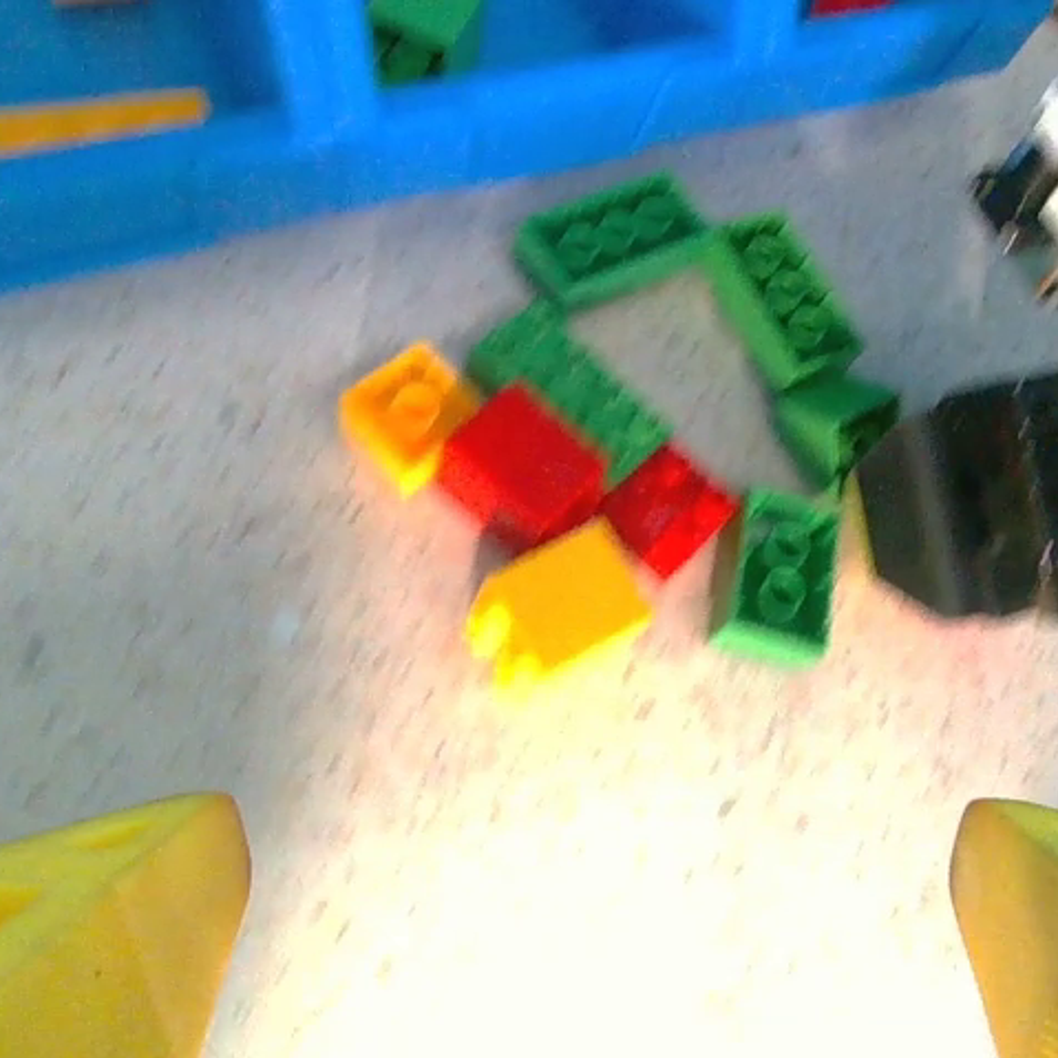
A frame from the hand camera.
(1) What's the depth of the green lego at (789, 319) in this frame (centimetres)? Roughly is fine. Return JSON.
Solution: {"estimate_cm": 30}
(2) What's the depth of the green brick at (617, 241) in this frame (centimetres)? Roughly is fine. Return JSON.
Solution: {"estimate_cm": 30}
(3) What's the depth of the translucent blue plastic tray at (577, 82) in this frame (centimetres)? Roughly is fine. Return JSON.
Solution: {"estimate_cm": 27}
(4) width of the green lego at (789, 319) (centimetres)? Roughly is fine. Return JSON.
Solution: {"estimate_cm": 4}
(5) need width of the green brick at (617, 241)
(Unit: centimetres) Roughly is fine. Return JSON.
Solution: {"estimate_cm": 4}
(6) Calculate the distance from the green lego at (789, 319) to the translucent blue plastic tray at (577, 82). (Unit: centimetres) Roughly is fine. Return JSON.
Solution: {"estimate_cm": 10}
